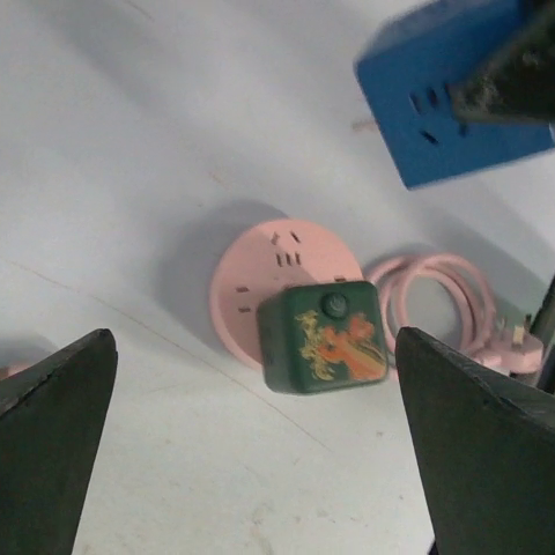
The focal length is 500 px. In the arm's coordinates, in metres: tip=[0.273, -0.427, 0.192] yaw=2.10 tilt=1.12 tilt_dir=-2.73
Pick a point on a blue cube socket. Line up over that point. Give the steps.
Blue cube socket: pixel (431, 45)
Going straight down, the gripper lands at: (192, 367)
Error right in the image ≈ 0.059 m
Error up in the image ≈ 0.101 m
Image right, in the arm's axes = (cos(yaw), sin(yaw)) = (cos(2.10), sin(2.10)) = (-0.505, 0.863)
Image up, in the arm's axes = (-sin(yaw), cos(yaw)) = (-0.863, -0.505)
Move = error right × image right + error up × image up = 0.059 × (-0.505, 0.863) + 0.101 × (-0.863, -0.505) = (-0.117, 0.000) m
New position = tip + move = (0.273, -0.427) + (-0.117, 0.000) = (0.156, -0.427) m
Distance to move = √((-0.117)² + 0.000²) = 0.117 m
Lined up already (within 0.02 m)? 0.117 ≥ 0.02, so no
